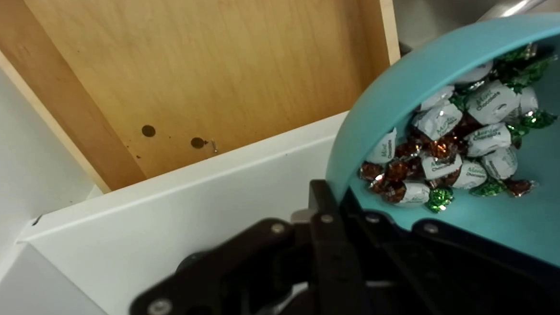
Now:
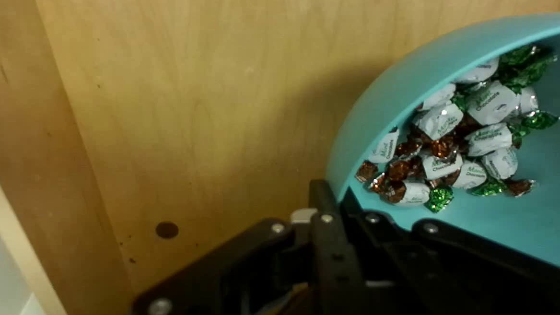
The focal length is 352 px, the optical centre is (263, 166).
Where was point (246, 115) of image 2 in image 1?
[158, 43]
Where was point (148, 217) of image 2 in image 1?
[135, 124]
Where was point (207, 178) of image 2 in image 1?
[156, 89]
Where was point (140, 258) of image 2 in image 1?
[142, 154]
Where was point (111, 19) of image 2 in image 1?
[69, 11]
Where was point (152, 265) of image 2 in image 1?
[150, 157]
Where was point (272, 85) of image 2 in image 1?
[164, 20]
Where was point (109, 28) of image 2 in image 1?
[70, 17]
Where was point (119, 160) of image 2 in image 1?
[105, 91]
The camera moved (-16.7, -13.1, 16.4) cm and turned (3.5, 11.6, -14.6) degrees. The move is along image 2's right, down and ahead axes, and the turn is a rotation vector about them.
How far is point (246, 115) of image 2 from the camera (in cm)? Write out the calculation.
Match in image 1: (158, 43)
Lens distortion: small
With the camera's turn undone = (158, 43) rotated by (-3.5, -11.6, 14.6) degrees = (113, 25)
Disparity in x = 113 - 246 = -133 px
Pixels from centre = 113 - 263 = -150 px
Depth = (focal length × move right - pixels from centre × move ahead) / disparity = (352 × (-16.7) - (-150) × 16.4) / (-133) = (-5878.4 - (-2460)) / (-133) = -3418.4 / (-133) = 25.7 cm
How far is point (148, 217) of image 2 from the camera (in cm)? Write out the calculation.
Match in image 1: (135, 124)
Lens distortion: small
With the camera's turn undone = (135, 124) rotated by (-3.5, -11.6, 14.6) degrees = (63, 99)
Disparity in y = 99 - 217 = -118 px
Pixels from centre = 99 - 166 = -67 px
Depth = (focal length × move down - pixels from centre × move ahead) / disparity = (352 × (-13.1) - (-67) × 16.4) / (-118) = (-4611.2 - (-1098.8)) / (-118) = -3512.4 / (-118) = 29.8 cm
